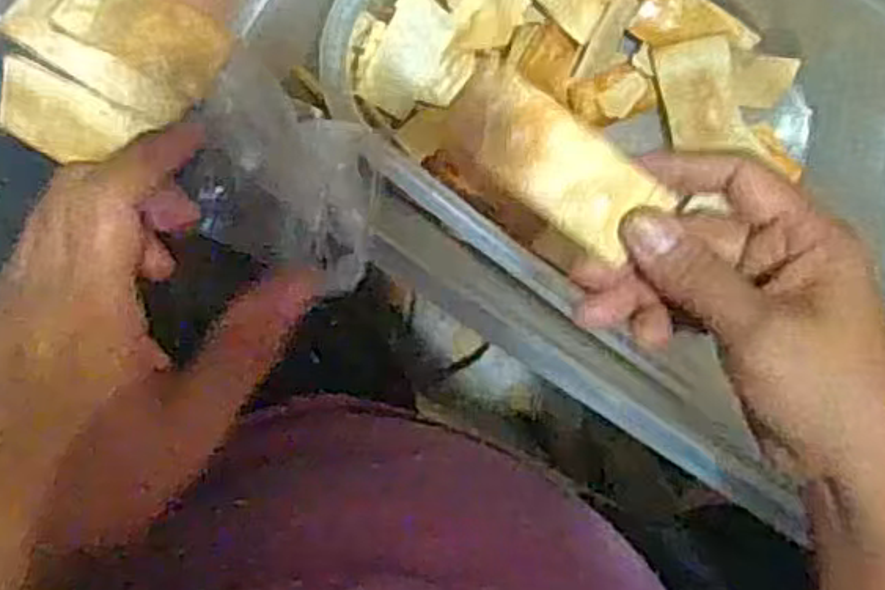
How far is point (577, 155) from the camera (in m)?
0.345
